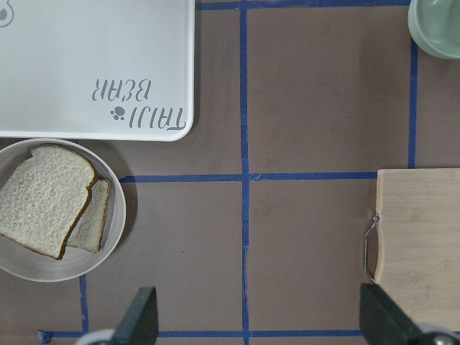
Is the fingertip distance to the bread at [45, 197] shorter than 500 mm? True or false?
True

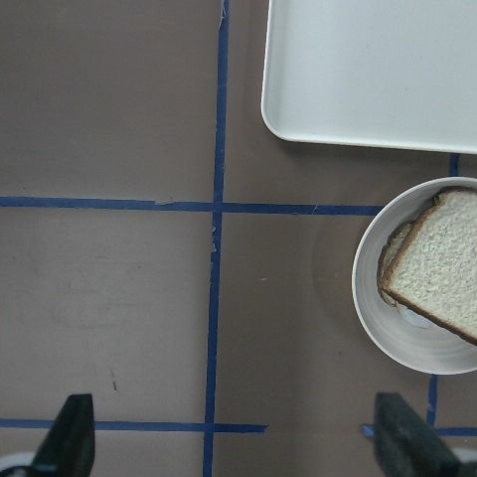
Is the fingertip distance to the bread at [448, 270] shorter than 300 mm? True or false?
False

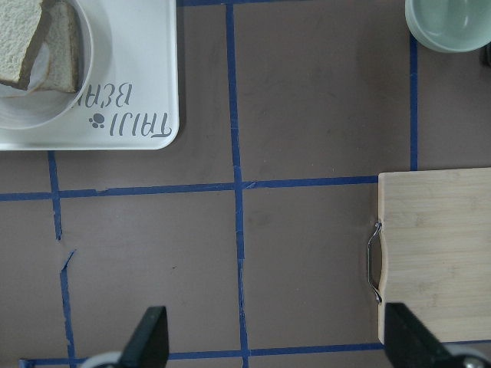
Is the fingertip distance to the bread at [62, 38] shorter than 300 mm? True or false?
False

